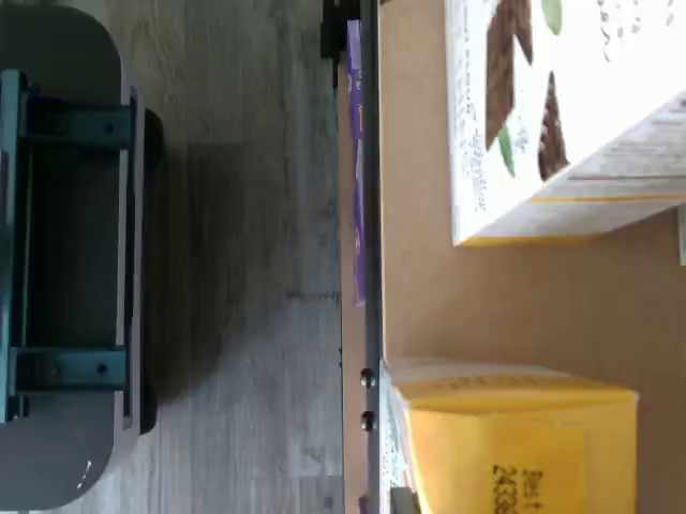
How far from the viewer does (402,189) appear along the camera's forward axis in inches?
10.62

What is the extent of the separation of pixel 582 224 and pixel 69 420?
57.3 centimetres

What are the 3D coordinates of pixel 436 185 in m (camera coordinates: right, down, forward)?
(0.035, -0.035, 0.271)

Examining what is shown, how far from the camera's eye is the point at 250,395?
979mm

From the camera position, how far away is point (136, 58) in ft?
3.390

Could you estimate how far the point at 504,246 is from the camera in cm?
26.9

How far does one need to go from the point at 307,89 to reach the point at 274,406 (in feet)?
1.649

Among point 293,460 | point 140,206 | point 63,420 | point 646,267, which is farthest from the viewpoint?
point 293,460

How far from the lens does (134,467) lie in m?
0.960

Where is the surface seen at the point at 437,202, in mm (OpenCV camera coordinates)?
(36, -28, 270)

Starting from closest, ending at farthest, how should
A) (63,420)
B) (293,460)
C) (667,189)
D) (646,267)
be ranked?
1. (667,189)
2. (646,267)
3. (63,420)
4. (293,460)

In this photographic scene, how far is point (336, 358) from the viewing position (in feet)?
3.259

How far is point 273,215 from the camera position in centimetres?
101.4

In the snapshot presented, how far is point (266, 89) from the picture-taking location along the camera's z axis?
103.8cm

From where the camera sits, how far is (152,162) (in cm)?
89.3

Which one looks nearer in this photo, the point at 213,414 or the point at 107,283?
the point at 107,283

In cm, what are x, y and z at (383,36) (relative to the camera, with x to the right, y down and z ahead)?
(1.3, -9.8, 27.6)

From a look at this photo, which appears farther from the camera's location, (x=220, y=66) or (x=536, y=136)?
(x=220, y=66)

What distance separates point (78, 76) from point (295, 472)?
617 millimetres

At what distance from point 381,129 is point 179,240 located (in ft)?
2.565

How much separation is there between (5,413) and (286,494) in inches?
19.33

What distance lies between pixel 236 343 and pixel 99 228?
1.211 feet

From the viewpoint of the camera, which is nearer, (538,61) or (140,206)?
(538,61)
